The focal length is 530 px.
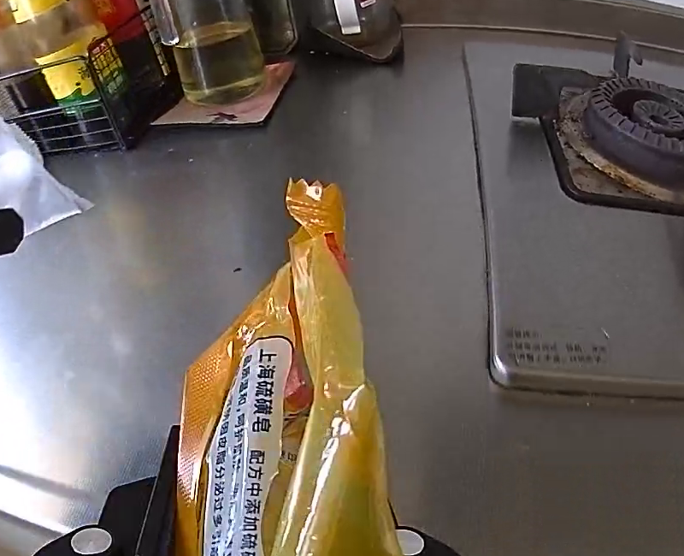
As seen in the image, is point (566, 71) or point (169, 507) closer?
point (169, 507)

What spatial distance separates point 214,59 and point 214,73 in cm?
1.3

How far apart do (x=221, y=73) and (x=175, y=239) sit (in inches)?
7.48

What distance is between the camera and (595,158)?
1.084 ft

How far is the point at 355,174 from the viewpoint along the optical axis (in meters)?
0.350

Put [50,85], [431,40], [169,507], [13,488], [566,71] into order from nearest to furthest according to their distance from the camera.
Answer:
[169,507] → [13,488] → [566,71] → [50,85] → [431,40]

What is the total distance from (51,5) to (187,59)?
0.427 ft

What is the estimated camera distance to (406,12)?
21.97 inches

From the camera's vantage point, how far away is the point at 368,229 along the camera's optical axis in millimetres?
308

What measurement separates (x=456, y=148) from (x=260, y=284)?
0.590 feet

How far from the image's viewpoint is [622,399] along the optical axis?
212 mm

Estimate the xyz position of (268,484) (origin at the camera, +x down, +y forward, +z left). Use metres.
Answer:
(0.030, 0.072, 0.010)

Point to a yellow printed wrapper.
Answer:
(302, 437)

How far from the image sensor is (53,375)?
9.84 inches

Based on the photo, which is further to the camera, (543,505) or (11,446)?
(11,446)

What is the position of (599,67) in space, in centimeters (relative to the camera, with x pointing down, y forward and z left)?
(-20.3, 43.8, -25.8)

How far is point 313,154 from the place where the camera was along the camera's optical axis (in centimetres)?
37.4

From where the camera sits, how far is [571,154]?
340mm
